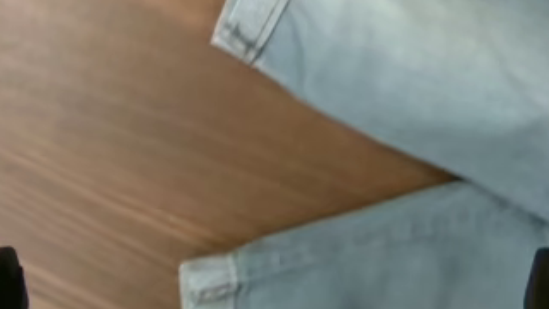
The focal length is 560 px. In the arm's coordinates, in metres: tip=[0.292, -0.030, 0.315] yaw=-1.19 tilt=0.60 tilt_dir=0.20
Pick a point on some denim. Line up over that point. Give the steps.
Denim: at (532, 52)
Where the gripper would land: (224, 180)
Gap right in the picture ≈ 0.251 m
Gap up in the picture ≈ 0.107 m
Picture right, in the arm's axes = (cos(yaw), sin(yaw)) = (cos(-1.19), sin(-1.19)) = (0.372, -0.928)
Picture up, in the arm's axes = (-sin(yaw), cos(yaw)) = (0.928, 0.372)
Move = gap right × picture right + gap up × picture up = 0.251 × (0.372, -0.928) + 0.107 × (0.928, 0.372) = (0.193, -0.193) m
Goal = tip + move = (0.292, -0.030) + (0.193, -0.193) = (0.485, -0.223) m
Length of the move = √(0.193² + (-0.193)²) = 0.273 m
Lined up to begin with (within 0.02 m)? 0.273 ≥ 0.02, so no
